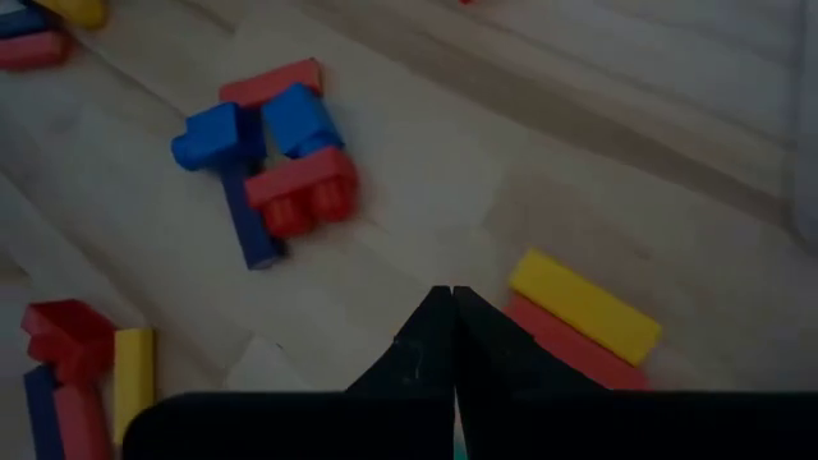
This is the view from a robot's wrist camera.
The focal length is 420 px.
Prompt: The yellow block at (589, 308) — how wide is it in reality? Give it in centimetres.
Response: Something like 2.3 cm.

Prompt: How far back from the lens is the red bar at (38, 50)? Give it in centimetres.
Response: I'd say 36.3 cm.

